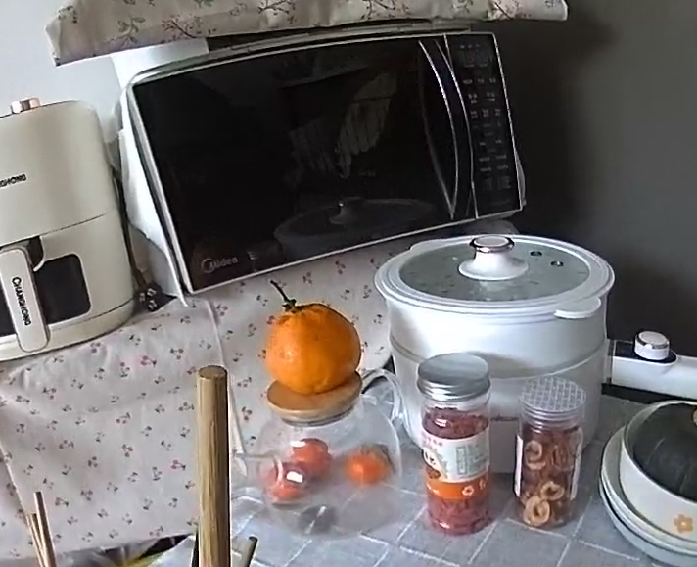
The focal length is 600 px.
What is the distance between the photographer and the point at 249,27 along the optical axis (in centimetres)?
57.9

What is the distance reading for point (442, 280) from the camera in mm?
575

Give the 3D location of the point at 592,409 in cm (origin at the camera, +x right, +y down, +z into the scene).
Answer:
(24.1, 10.5, 54.9)

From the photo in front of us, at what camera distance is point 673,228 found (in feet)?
2.436

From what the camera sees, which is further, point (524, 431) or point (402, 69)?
point (402, 69)

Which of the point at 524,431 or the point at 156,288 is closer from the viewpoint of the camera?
the point at 524,431

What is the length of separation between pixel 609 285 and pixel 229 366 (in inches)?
17.59

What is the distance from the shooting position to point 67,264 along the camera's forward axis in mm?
632

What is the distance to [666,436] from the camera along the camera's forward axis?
1.386ft

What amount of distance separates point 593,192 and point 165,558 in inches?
30.12

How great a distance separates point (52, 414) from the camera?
64.1cm

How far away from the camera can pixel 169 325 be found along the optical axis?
0.684m

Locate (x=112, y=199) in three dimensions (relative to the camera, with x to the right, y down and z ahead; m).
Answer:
(-0.276, -0.114, 0.693)

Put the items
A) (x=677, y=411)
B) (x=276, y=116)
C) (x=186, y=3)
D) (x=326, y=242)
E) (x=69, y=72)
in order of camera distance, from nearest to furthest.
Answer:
(x=677, y=411) < (x=186, y=3) < (x=276, y=116) < (x=326, y=242) < (x=69, y=72)

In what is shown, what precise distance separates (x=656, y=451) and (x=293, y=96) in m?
0.488

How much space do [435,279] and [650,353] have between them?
0.717 ft

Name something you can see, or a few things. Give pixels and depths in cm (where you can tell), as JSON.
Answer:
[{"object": "thicker wooden stick", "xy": [212, 532]}, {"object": "microwave", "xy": [324, 155], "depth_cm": 67.7}]

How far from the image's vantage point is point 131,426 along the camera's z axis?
0.687 m
